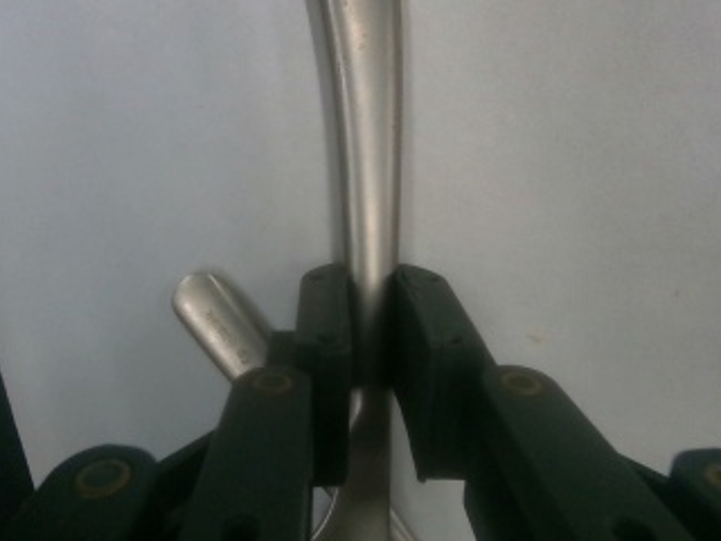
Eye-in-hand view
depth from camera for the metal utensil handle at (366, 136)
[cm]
The estimated depth of the metal utensil handle at (366, 136) from the camera is 8.8 centimetres.

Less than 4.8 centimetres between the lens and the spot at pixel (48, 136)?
No

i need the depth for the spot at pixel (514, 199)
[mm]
From the lens, the spot at pixel (514, 199) is about 111 millimetres away.

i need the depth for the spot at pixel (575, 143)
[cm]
Looking through the camera, the spot at pixel (575, 143) is about 11.0 centimetres away.

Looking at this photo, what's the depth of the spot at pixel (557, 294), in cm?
Relative to the camera, the spot at pixel (557, 294) sits at a depth of 11.4 centimetres.

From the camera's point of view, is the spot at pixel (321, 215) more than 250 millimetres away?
No

